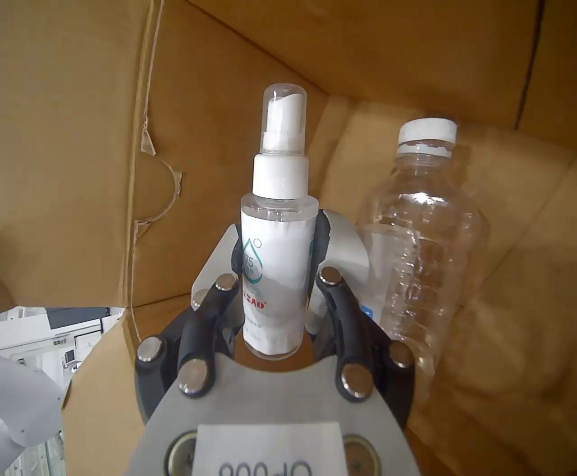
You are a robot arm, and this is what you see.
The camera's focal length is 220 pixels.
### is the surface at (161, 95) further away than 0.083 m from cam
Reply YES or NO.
YES.

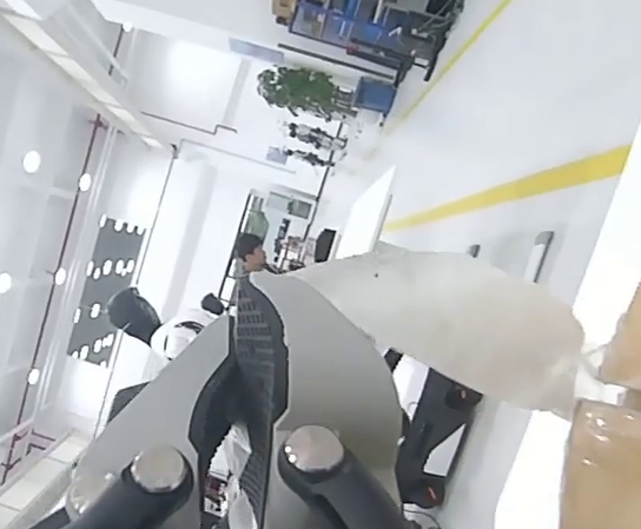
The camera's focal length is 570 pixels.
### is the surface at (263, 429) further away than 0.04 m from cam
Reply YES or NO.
YES.

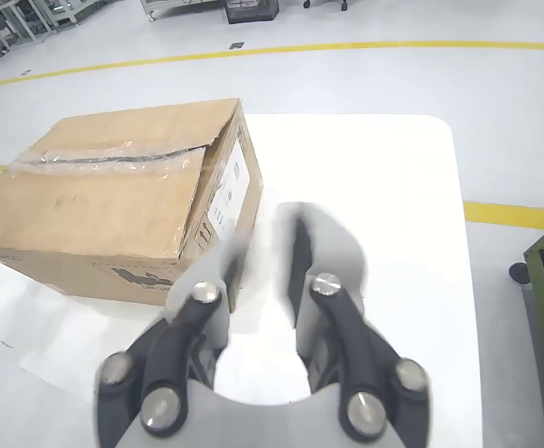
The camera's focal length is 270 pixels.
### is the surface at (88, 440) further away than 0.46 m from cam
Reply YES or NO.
YES.

